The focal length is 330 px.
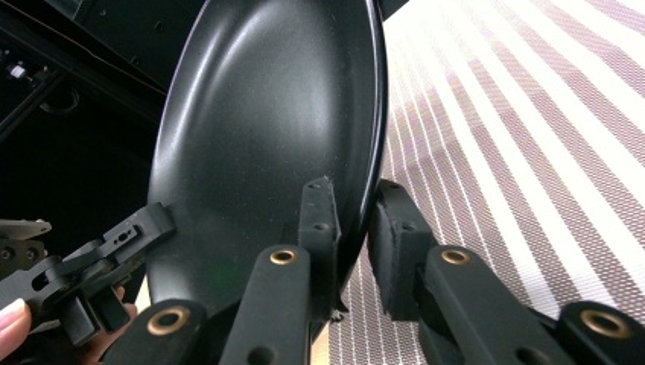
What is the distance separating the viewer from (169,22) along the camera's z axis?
1.633 meters

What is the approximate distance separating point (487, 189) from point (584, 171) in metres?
0.057

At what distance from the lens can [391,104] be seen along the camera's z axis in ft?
1.211

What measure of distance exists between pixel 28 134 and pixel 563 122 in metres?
1.760

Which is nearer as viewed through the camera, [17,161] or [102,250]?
[102,250]

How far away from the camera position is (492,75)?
0.285 meters

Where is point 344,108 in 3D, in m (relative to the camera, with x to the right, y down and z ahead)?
(0.009, -0.030, 0.135)

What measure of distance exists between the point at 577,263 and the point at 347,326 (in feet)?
0.530

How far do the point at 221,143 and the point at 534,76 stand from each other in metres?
0.241

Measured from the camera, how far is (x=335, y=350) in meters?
0.259

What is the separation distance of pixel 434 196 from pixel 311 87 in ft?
0.488

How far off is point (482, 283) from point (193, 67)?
0.248 metres

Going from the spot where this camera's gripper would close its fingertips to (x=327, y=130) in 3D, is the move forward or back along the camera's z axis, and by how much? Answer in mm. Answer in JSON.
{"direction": "forward", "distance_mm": 39}

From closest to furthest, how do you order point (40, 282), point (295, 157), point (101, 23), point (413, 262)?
point (413, 262), point (295, 157), point (40, 282), point (101, 23)

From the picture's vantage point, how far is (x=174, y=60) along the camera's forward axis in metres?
1.701

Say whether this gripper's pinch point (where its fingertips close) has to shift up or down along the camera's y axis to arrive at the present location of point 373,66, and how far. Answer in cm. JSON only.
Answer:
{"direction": "up", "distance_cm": 3.9}

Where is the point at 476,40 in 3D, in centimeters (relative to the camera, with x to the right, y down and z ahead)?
(15.1, -13.9, 32.1)

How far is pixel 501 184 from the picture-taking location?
0.230 m

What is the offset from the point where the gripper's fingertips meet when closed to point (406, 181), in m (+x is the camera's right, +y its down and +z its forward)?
(0.066, -0.007, 0.181)

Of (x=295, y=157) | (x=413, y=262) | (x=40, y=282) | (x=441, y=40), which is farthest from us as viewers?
(x=441, y=40)

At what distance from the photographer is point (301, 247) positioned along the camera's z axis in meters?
0.074

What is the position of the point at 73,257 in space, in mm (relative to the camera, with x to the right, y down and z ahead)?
(-150, 46, 199)

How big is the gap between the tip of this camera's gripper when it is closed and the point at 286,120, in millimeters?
84

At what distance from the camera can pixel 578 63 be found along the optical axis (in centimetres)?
23.4

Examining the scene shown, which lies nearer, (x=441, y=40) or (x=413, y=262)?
(x=413, y=262)

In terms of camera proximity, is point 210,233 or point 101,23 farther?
point 101,23

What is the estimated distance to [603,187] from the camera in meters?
0.186
